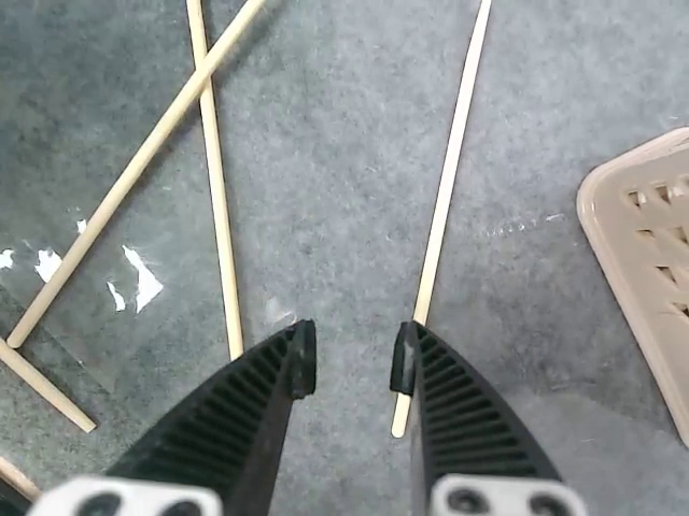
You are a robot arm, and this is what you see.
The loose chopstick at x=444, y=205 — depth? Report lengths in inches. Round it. about 8 inches
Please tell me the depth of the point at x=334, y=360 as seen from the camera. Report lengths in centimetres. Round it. about 21 centimetres
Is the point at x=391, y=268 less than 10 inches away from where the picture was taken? yes
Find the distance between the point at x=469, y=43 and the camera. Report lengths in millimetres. about 215 millimetres
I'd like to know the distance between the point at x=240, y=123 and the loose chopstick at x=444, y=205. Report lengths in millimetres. about 95 millimetres
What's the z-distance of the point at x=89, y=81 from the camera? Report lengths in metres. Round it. about 0.20 metres
